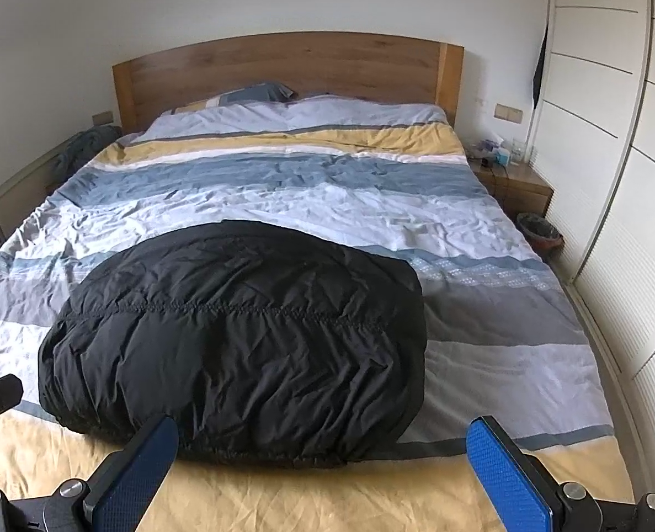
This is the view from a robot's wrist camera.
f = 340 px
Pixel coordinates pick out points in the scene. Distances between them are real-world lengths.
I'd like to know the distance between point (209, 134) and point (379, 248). 1.088 meters
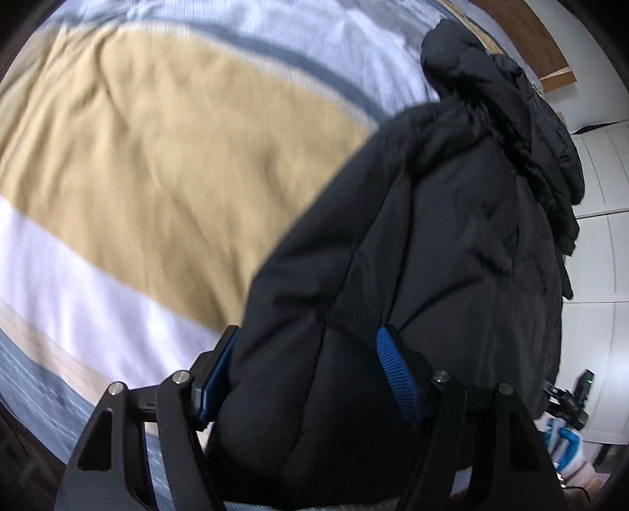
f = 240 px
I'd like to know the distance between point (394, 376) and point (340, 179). 0.088 meters
